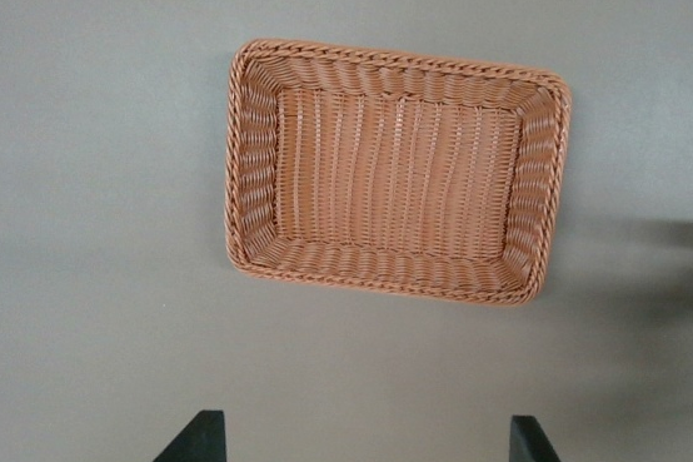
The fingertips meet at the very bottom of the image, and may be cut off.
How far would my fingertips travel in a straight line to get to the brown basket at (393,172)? About 0.424 m
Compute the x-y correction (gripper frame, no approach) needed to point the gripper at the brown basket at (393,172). Right 0.003 m; up 0.126 m
